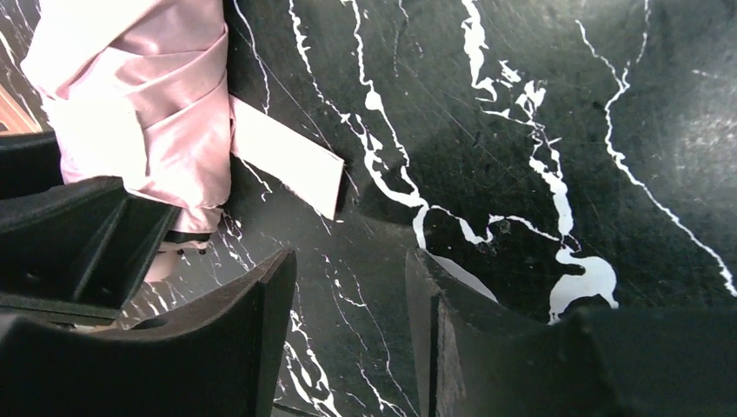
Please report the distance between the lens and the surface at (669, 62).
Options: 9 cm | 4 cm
9 cm
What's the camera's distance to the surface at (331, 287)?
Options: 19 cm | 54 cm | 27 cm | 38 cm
19 cm
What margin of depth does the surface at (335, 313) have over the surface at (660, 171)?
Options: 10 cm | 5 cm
10 cm
